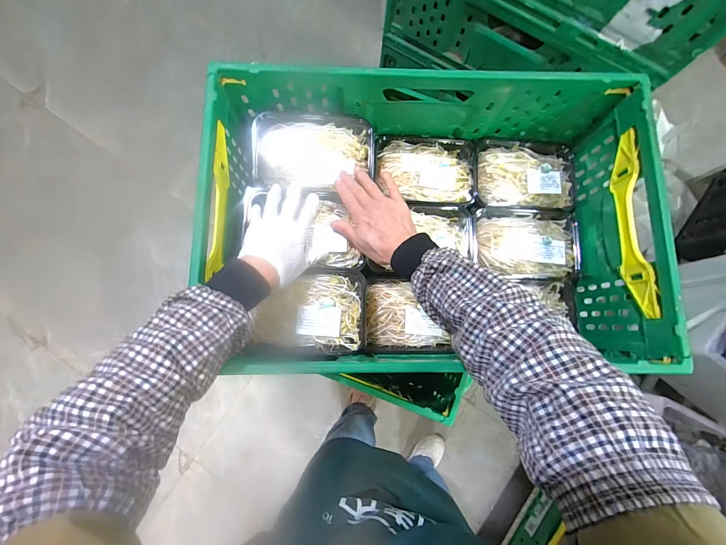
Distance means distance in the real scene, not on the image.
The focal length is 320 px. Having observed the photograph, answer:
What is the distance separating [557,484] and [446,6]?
0.879 meters

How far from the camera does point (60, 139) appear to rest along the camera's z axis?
1.493 metres

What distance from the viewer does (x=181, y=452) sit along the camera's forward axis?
4.281 ft

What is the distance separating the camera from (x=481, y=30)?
0.729m

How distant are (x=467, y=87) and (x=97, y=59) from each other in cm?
191.2

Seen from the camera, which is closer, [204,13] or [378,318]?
[378,318]

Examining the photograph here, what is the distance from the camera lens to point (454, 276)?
13.89 inches

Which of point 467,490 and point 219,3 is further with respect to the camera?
point 219,3

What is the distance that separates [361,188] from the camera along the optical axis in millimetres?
471

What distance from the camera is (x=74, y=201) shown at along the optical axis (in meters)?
1.517

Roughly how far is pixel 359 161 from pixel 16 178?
1.840 m

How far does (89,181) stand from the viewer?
5.013 ft

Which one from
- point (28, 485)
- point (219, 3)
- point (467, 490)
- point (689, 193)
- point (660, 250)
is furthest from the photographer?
point (219, 3)

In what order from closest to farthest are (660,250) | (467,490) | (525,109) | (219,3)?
(660,250)
(525,109)
(467,490)
(219,3)

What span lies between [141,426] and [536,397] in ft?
1.059

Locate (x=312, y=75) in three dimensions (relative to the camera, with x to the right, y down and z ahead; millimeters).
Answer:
(-70, -272, 446)

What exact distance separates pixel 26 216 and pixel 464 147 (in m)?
1.925

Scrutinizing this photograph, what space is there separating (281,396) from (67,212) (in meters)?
1.318

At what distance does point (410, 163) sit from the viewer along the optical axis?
0.567 metres

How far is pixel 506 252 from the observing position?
554 mm

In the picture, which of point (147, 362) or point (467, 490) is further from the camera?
point (467, 490)

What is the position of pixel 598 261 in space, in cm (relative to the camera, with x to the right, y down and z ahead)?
(38.9, -1.8, 53.4)

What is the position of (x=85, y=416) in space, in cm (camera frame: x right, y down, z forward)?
(-20.7, 10.7, 24.1)
